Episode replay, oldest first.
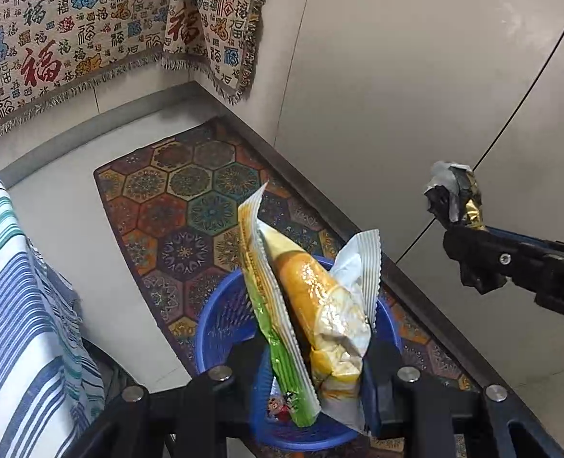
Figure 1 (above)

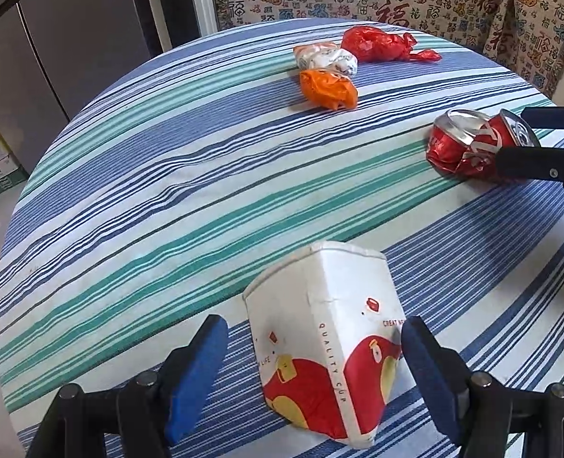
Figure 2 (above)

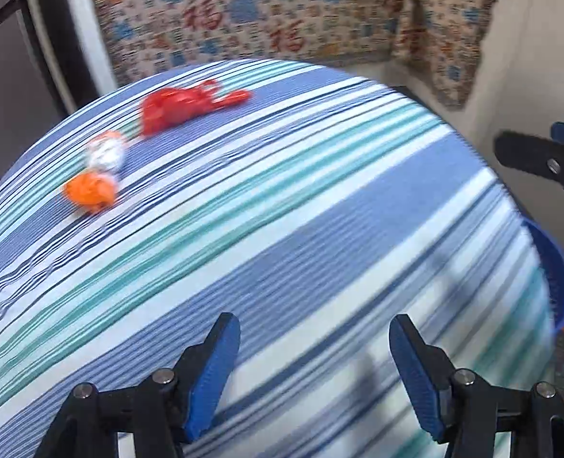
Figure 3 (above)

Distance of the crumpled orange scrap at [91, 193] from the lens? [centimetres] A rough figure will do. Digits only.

21

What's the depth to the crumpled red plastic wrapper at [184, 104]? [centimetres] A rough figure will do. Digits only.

27

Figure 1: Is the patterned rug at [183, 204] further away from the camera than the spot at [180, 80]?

No.

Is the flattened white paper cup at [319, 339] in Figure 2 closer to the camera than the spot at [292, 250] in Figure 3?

Yes.

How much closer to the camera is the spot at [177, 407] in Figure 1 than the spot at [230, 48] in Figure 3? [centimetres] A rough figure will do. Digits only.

68

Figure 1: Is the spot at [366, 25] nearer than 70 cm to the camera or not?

Yes.

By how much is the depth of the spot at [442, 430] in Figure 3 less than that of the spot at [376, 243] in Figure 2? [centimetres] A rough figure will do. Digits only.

9

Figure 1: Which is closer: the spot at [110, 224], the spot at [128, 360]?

spot at [128, 360]

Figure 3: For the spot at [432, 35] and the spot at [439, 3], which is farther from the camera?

spot at [432, 35]

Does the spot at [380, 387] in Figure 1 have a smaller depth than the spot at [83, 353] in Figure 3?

Yes.

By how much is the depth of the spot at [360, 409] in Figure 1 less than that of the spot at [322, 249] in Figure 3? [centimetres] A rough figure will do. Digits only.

10

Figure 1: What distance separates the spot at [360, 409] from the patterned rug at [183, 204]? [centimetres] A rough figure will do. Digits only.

69

